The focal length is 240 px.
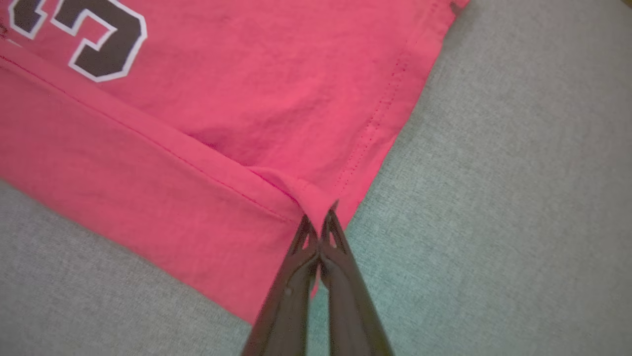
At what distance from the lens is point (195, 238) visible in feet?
0.401

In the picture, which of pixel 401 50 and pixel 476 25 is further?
pixel 476 25

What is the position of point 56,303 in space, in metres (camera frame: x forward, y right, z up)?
(0.127, -0.145, -0.059)

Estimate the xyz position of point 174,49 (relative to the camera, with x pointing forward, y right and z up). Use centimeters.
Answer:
(12.3, -7.4, 7.7)

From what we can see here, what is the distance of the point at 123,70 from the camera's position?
12.2 cm

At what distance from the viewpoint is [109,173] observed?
11.8cm

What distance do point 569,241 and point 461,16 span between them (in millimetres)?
163

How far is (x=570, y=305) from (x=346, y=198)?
170 mm

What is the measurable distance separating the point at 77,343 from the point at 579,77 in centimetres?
36.9

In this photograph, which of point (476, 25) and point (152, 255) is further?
point (476, 25)

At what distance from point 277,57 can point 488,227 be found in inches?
6.15

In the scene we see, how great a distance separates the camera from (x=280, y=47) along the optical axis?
0.426 feet

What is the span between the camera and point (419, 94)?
5.22 inches

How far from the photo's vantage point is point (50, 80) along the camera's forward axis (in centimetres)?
11.5

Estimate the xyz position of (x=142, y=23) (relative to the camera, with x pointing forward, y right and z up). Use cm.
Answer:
(12.2, -9.1, 9.1)

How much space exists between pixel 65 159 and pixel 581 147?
0.311 meters

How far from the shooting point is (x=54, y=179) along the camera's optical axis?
11.7 cm

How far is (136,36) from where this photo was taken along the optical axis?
0.399 feet

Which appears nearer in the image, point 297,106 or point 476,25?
point 297,106

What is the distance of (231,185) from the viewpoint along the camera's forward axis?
11.7 centimetres
